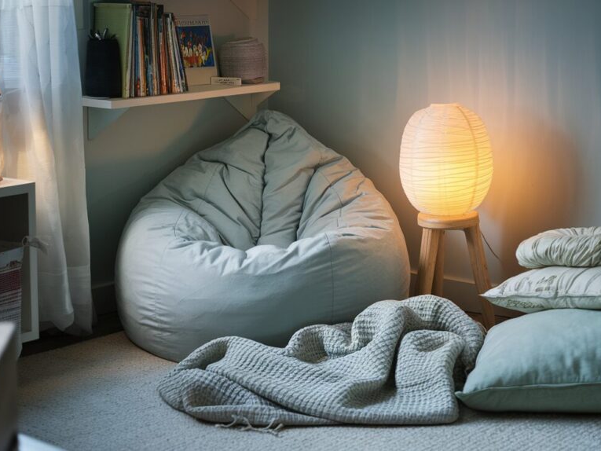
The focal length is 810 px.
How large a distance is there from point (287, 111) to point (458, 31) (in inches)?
35.0

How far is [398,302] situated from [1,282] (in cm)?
117

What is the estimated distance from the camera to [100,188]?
3.01 metres

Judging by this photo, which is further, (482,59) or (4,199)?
(482,59)

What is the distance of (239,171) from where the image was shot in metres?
3.12

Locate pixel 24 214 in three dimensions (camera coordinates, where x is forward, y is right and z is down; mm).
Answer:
(2486, -830, -34)

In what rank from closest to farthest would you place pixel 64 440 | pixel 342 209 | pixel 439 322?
1. pixel 64 440
2. pixel 439 322
3. pixel 342 209

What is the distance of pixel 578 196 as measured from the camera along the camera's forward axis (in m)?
2.85

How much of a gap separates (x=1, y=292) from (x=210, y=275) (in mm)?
602

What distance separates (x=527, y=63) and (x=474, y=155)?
0.44m

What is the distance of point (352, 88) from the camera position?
132 inches

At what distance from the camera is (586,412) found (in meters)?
2.16

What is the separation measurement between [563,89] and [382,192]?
87cm

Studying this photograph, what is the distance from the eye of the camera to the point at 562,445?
199 cm

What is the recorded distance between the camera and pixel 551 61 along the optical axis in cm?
283

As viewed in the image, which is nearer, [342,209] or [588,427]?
[588,427]

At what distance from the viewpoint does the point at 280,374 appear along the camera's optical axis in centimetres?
224

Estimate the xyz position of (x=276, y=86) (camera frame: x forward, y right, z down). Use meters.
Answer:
(3.41, -0.10, -0.58)

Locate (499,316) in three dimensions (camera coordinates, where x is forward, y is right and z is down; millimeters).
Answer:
(3093, 761, 348)

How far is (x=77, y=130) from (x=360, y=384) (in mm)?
1235

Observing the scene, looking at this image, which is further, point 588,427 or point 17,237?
point 17,237

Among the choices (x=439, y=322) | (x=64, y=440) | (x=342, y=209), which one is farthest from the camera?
(x=342, y=209)

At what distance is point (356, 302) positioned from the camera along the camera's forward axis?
8.49 feet
